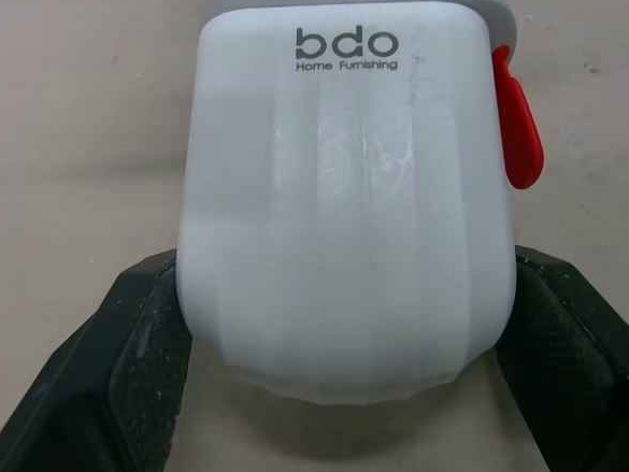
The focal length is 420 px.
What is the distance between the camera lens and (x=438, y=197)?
69 millimetres

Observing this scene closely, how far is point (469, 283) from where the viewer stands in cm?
6.6

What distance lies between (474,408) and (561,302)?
0.106 feet

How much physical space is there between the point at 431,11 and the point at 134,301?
0.074 metres

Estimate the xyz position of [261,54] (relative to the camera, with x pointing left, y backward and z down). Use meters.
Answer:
(0.010, -0.079, -0.034)

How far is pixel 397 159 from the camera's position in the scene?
0.234ft

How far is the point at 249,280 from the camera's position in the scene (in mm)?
68

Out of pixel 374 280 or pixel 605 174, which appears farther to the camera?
pixel 605 174

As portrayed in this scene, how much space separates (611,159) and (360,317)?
8.5 cm

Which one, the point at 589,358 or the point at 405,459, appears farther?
the point at 405,459

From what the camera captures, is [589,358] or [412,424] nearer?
[589,358]

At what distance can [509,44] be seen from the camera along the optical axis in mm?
88

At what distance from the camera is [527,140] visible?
0.083 m

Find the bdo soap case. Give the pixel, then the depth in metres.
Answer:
[349,185], 0.071 metres

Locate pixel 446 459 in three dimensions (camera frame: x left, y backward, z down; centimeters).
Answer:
(-2.6, -8.3, 4.4)

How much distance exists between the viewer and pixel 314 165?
7.2 centimetres

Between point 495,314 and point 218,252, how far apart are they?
46mm

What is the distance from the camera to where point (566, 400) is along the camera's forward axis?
6.6 cm
